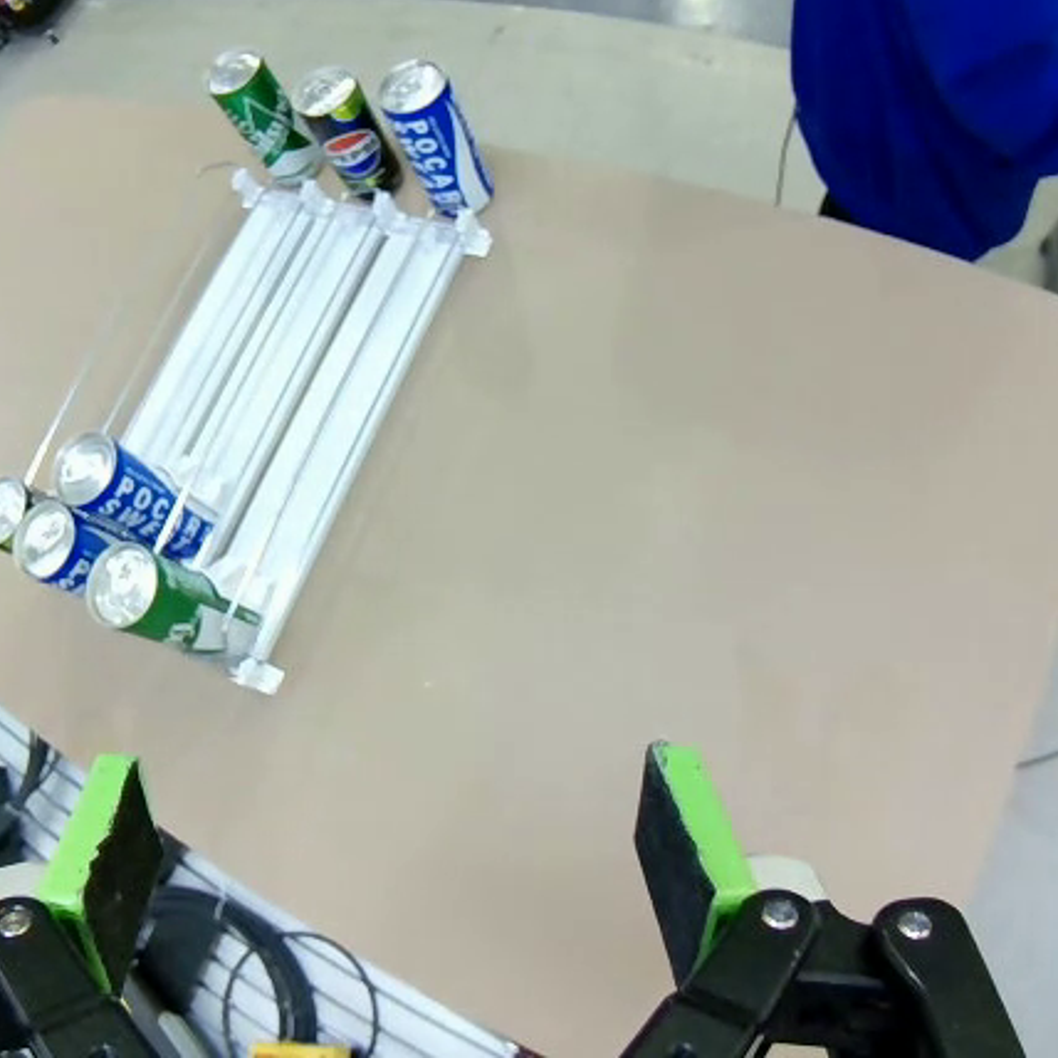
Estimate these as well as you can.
The green can at (x=144, y=594) width, in cm? Format: JSON -> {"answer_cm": 4.5}
Given the rack at (x=258, y=414) and the green can at (x=144, y=594), return the one closer to the camera. Format: JSON -> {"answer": "green can"}
Based on this photo, what's the distance between the rack at (x=258, y=414) and the green can at (x=144, y=594), in cm? Format: JSON -> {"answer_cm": 22.2}
